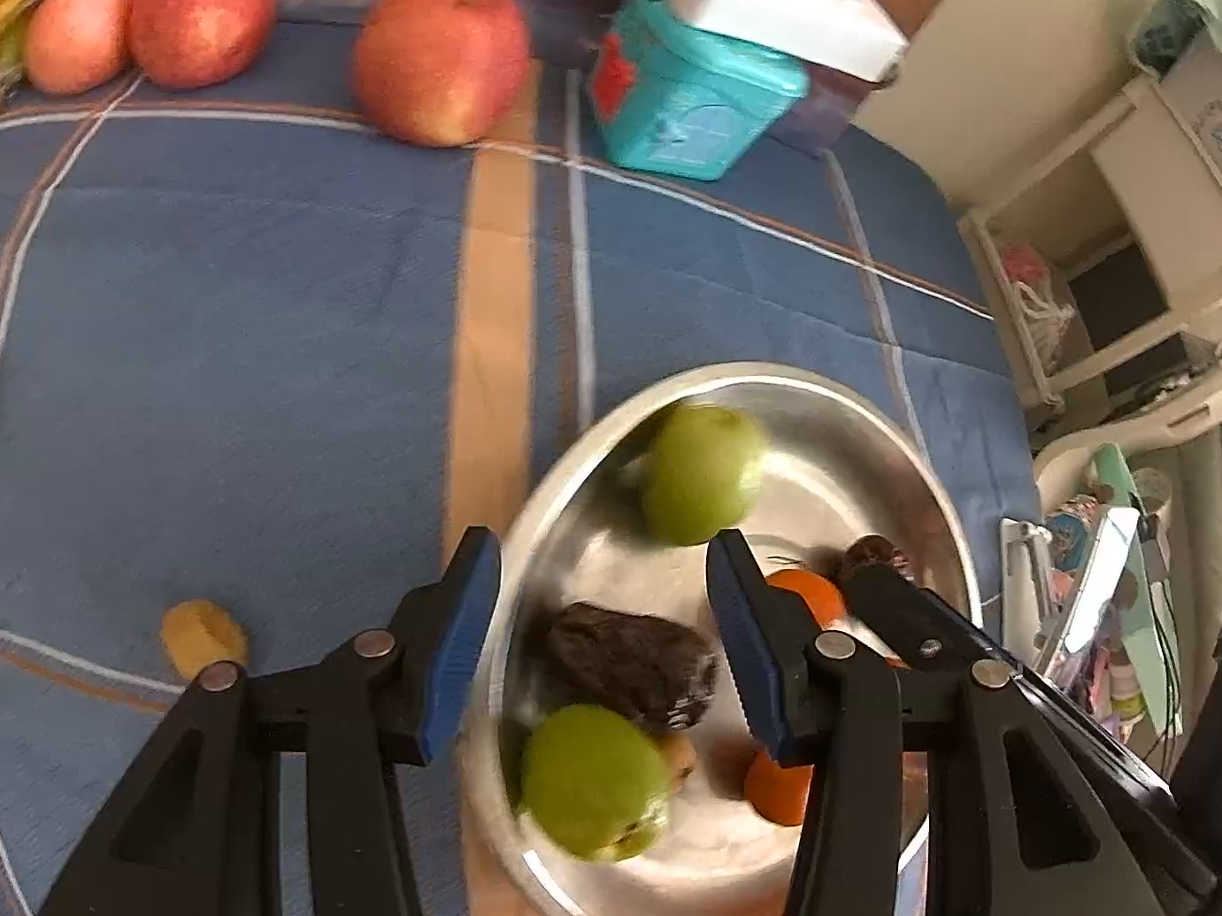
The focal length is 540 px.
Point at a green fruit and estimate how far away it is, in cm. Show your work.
Pixel: (700, 473)
Endpoints: (692, 544), (715, 405)
Apparent size = √((715 - 692)² + (544 - 405)²) = 141 px
Actual size ≈ 4.3 cm
Distance from the camera = focal length · actual size / apparent size = 540 · 4.3 / 141 = 16.5 cm
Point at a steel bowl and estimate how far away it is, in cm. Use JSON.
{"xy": [807, 383], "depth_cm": 19.4}
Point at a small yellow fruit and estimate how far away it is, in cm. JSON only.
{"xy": [204, 637], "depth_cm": 10.3}
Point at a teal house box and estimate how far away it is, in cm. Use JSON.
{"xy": [695, 102], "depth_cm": 20.5}
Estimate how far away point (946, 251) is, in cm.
36.9
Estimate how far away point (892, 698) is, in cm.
6.0
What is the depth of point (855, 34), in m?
0.180
